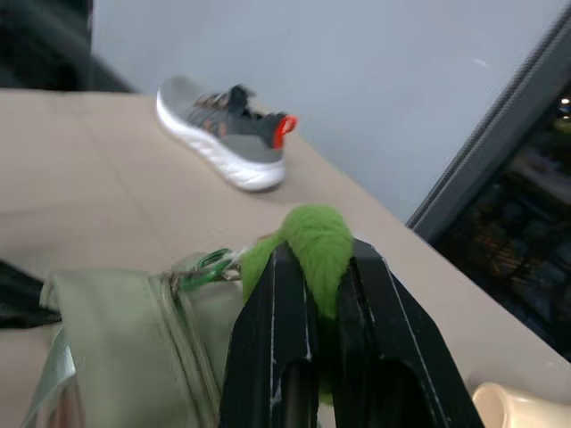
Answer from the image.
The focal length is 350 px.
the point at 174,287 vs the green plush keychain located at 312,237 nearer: The green plush keychain located at 312,237
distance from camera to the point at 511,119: 25 inches
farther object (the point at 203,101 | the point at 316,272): The point at 203,101
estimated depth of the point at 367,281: 3 inches
